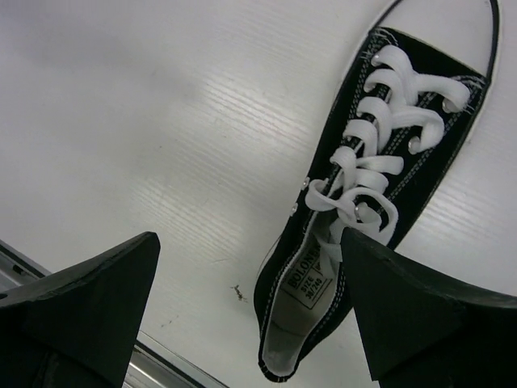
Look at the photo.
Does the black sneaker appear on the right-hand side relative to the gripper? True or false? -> True.
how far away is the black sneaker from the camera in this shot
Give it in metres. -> 0.181 metres.
